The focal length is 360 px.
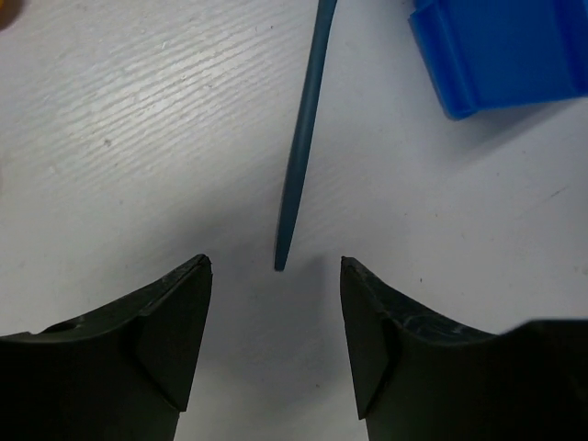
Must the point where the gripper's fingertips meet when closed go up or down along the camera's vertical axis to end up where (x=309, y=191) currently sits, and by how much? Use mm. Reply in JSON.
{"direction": "up", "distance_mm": 32}

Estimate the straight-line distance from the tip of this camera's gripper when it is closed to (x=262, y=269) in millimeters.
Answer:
28

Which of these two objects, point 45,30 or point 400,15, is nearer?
point 45,30

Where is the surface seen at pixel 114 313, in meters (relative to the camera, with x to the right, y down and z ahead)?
(-0.041, 0.021, 0.086)

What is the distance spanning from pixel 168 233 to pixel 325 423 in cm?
13.7

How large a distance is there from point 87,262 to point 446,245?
17.8 centimetres

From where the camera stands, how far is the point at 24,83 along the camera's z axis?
0.14 meters

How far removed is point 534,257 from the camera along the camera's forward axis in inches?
8.15

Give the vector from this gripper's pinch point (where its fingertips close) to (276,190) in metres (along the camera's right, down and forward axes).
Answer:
(0.000, -0.032, 0.020)

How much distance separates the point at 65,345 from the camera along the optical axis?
0.05 metres

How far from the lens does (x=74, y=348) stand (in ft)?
0.18

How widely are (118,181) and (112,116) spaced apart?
0.03 m

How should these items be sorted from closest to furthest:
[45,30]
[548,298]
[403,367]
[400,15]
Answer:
[403,367]
[45,30]
[400,15]
[548,298]

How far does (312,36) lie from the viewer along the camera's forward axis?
6.27 inches

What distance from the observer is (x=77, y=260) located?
6.24 inches

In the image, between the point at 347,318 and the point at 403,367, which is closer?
the point at 403,367

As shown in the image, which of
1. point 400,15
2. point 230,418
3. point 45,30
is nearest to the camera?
point 45,30

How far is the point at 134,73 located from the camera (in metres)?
0.15

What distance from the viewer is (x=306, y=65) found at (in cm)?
16.1

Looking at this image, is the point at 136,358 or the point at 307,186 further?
the point at 307,186

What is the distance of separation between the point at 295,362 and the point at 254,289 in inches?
1.85

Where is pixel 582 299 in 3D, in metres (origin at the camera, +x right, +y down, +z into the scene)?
(0.182, 0.046, 0.220)

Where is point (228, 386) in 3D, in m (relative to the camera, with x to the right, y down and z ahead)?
(-0.030, 0.084, 0.185)

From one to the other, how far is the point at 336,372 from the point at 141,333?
5.60 inches

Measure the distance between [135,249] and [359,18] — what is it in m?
0.14

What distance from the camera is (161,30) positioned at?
0.483 ft

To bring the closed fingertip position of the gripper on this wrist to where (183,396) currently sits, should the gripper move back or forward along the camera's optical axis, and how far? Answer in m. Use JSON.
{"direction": "back", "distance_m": 0.038}
